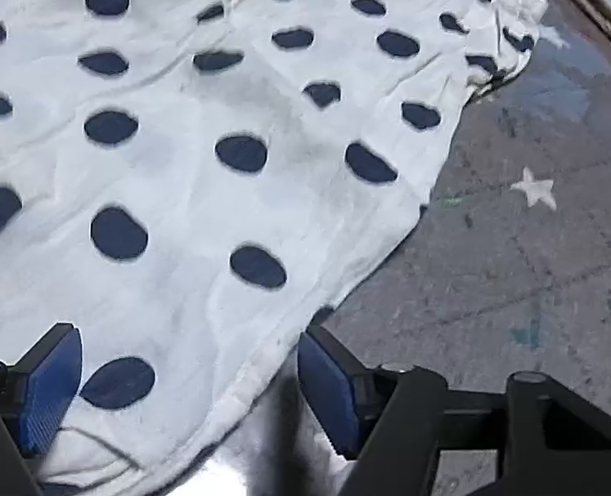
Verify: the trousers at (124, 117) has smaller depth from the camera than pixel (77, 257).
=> no
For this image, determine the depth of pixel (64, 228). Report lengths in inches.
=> It's 7.5 inches away.
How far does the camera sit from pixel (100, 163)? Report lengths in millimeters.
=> About 212 millimeters from the camera.
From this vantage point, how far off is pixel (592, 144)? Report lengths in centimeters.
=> Close to 31.1 centimeters.
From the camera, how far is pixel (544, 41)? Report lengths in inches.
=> Roughly 14.7 inches from the viewpoint.
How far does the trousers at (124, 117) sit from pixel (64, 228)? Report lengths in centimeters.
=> Approximately 6.2 centimeters.
